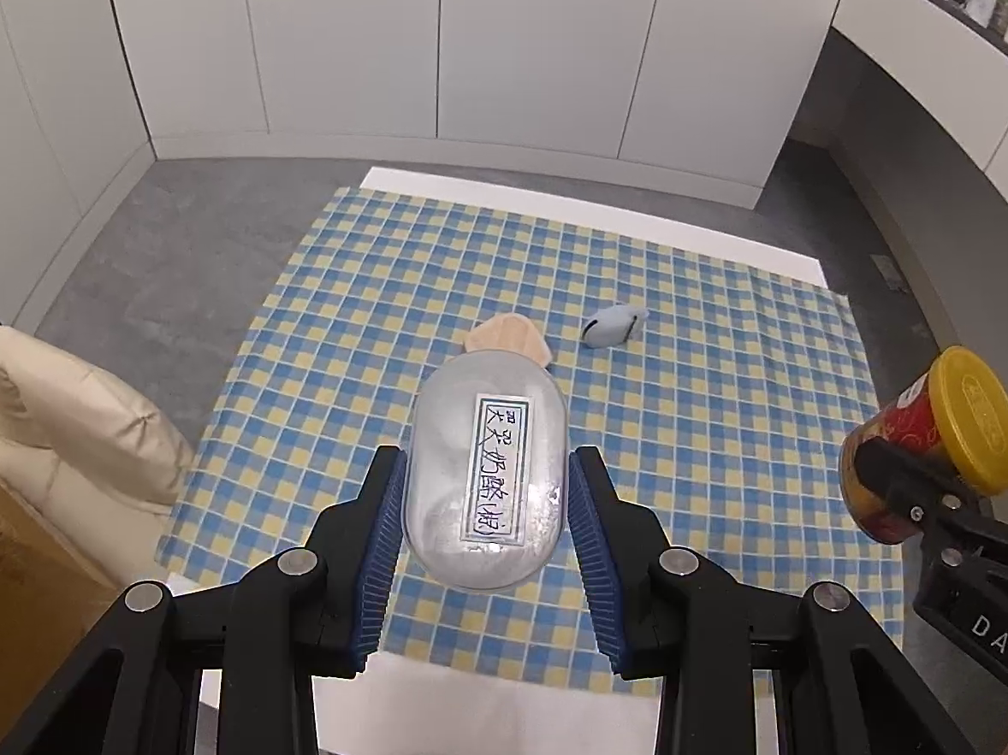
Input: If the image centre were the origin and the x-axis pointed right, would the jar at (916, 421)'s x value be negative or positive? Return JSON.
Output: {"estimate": "positive"}
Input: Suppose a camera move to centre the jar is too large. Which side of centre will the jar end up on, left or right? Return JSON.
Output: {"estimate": "left"}
